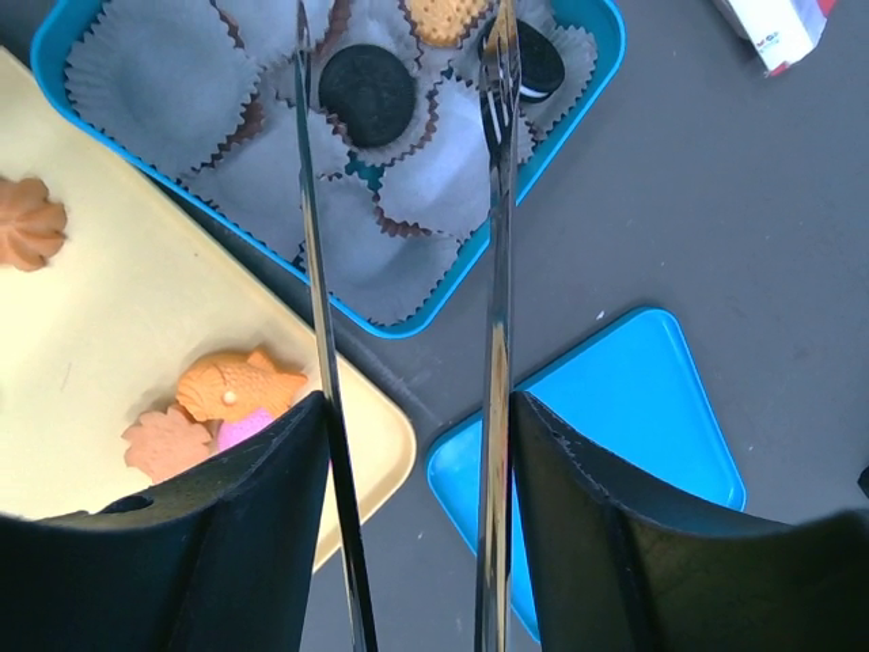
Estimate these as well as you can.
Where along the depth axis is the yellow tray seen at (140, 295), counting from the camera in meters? 0.264 meters
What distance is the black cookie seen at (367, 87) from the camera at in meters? 0.254 meters
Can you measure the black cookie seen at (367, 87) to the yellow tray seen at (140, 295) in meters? 0.152 meters
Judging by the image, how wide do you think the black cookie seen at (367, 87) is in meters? 0.046 meters
